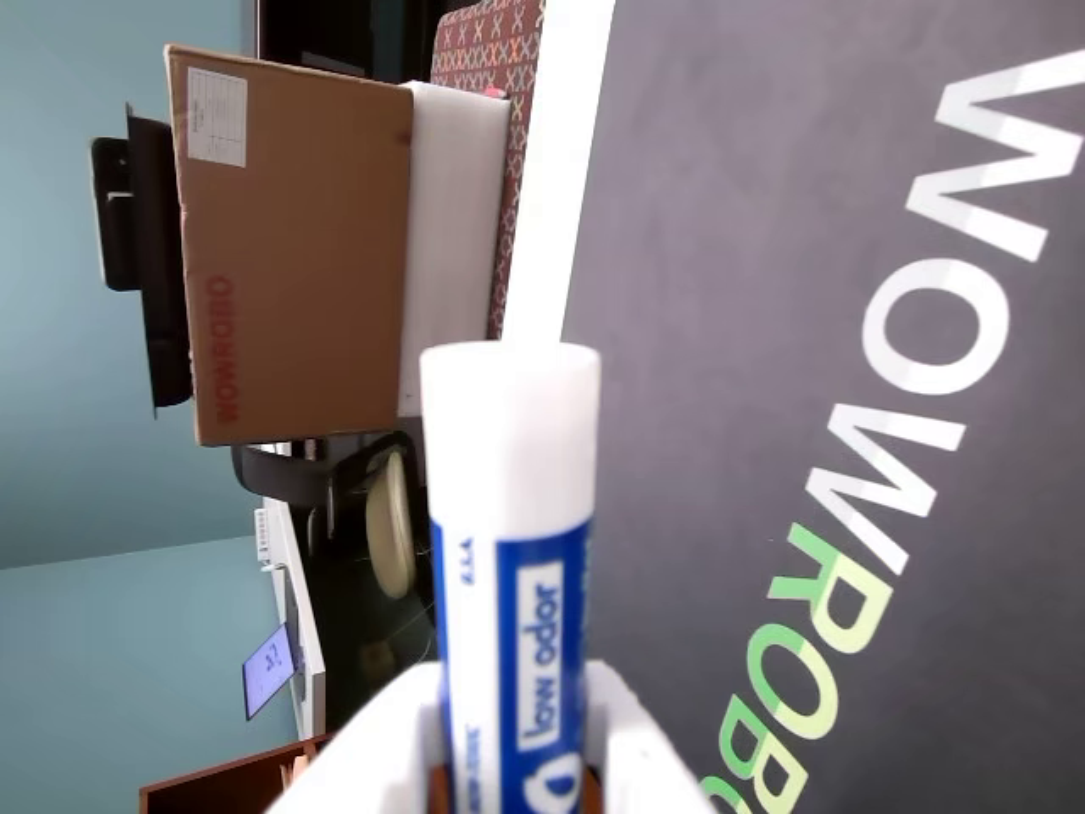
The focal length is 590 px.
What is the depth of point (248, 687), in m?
2.130
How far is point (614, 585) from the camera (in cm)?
32.0
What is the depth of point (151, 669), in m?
2.430
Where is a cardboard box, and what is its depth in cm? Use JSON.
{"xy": [289, 255], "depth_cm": 65.9}
